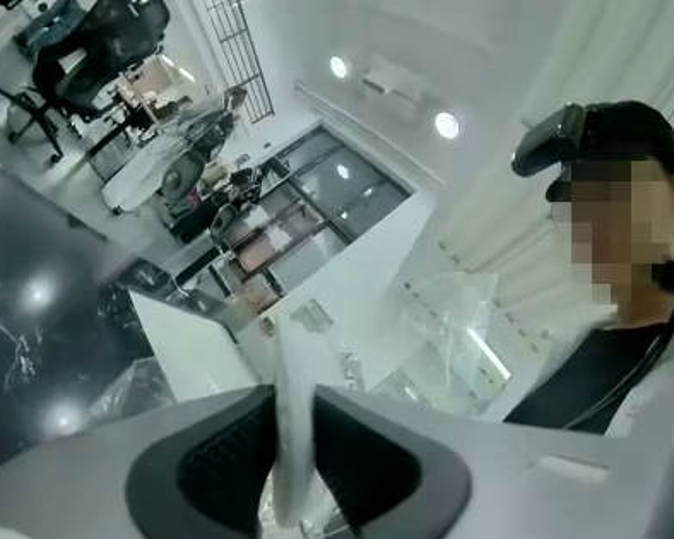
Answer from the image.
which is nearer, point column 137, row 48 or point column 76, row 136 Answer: point column 137, row 48
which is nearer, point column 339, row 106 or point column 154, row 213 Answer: point column 154, row 213
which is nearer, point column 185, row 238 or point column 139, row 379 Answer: point column 139, row 379
